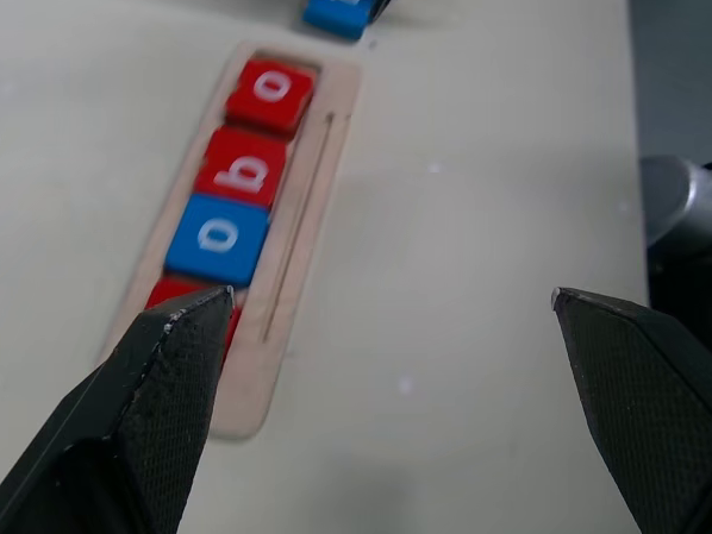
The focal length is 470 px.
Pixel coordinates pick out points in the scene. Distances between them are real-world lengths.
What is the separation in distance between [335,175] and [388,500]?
125mm

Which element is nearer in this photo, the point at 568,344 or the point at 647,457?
the point at 647,457

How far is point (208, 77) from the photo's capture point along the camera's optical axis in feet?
0.700

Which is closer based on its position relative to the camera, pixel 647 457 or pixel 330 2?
pixel 647 457

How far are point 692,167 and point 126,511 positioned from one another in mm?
394

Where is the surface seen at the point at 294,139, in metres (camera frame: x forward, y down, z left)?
(0.200, -0.054, 0.026)

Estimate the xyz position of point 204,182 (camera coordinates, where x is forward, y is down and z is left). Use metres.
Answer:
(0.180, -0.033, 0.058)

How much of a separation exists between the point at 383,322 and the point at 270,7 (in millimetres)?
170

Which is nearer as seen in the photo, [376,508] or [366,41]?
[376,508]

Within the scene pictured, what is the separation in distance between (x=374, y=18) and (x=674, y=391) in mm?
220

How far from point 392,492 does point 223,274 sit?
9.4 centimetres

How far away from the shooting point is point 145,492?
63mm

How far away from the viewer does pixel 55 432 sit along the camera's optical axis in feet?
0.188

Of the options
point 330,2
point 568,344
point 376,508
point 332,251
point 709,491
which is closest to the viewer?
point 709,491

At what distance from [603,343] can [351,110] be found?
6.22 inches

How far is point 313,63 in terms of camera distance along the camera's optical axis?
21.6 cm

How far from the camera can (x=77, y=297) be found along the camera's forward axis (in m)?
0.169

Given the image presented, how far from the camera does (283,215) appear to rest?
18.5 cm

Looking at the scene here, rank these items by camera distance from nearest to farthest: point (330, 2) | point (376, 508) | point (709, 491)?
point (709, 491)
point (376, 508)
point (330, 2)

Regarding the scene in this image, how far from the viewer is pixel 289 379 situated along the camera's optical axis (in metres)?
0.164

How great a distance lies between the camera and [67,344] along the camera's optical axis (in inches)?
6.37

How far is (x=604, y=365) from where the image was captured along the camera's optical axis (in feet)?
0.270

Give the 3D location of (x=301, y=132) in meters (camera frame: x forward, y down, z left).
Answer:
(0.201, -0.058, 0.023)
